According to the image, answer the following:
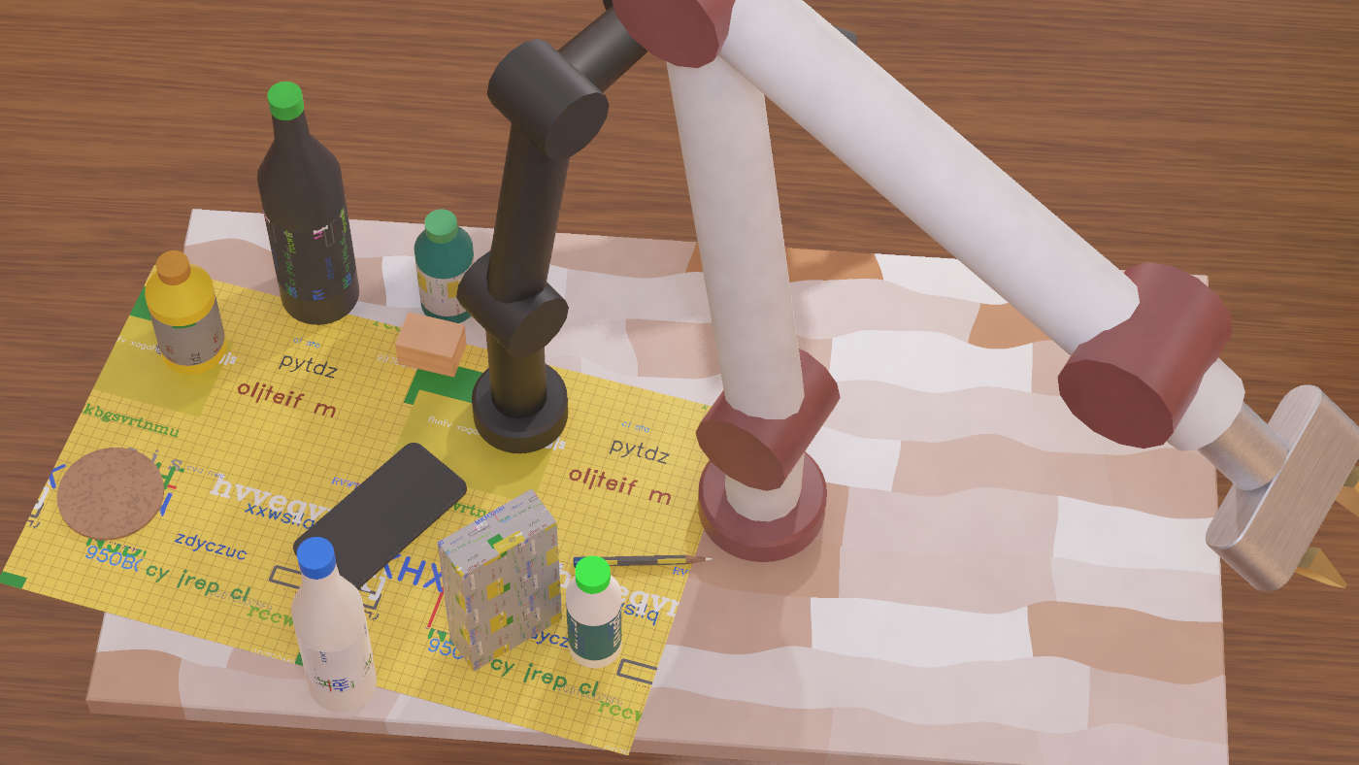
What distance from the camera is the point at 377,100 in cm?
347.0

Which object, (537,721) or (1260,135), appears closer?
(537,721)

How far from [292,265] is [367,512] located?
243mm

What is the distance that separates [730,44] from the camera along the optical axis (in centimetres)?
187.2

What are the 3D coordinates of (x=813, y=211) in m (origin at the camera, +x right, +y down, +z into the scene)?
(0.171, -0.218, 3.379)

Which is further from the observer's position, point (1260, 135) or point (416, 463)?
point (1260, 135)

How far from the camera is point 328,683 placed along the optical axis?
2.28 m

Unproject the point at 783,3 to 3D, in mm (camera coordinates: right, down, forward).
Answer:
(73, -266, 1866)

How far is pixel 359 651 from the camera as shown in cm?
225.8

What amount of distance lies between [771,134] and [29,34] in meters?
0.99

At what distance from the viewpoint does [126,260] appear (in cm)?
332.6

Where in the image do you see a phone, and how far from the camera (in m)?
(387, 512), 2.429 m

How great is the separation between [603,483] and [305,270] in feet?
1.12

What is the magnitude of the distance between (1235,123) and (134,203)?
142.4cm

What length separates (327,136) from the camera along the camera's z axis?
3.44 meters

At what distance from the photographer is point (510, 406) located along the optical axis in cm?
243.8

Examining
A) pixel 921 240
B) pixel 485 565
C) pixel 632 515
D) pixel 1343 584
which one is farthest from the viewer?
pixel 921 240

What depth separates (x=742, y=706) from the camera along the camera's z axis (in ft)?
7.66
